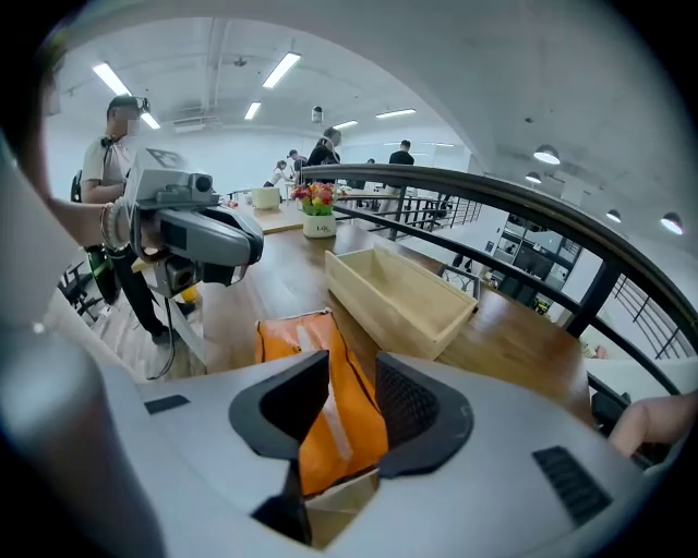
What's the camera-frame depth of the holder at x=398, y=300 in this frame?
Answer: It's roughly 28.2 centimetres from the lens.
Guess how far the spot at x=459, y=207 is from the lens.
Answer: 302.9 centimetres or so.
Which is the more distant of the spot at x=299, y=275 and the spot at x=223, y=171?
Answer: The spot at x=223, y=171.
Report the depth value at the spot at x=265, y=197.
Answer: Around 77.9 centimetres.
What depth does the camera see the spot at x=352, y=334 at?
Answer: Roughly 21.4 centimetres.
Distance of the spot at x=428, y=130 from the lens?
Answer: Somewhere near 287.5 centimetres.
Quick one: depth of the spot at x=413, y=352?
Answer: The camera is 15.2 centimetres from the spot at x=413, y=352.
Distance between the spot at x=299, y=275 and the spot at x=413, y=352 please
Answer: My estimate is 25.3 centimetres.
